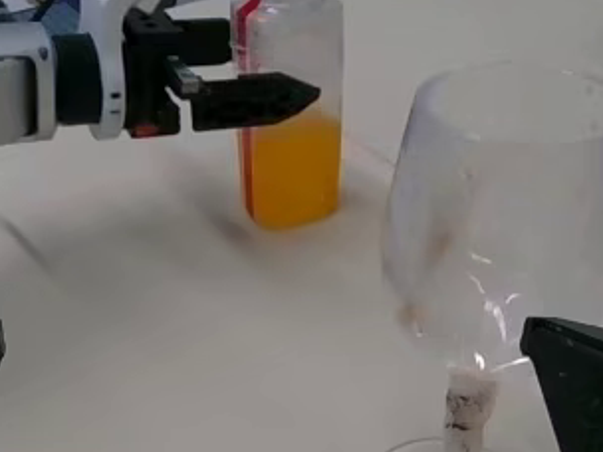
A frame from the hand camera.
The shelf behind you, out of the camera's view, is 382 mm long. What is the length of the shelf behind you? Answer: The shelf behind me is 382 mm long.
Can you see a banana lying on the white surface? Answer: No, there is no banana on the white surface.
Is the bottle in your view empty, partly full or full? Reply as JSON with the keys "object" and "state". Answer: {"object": "bottle", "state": "partly full"}
For the log: distance between the spot at (x=237, y=260) and the bottle @ (x=298, y=167)? Answer: My estimate is 64 millimetres.
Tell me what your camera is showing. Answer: A clear stemmed glass and a clear bottle of orange liquid stand on a white surface, with a white and black robotic arm reaching in from the left.
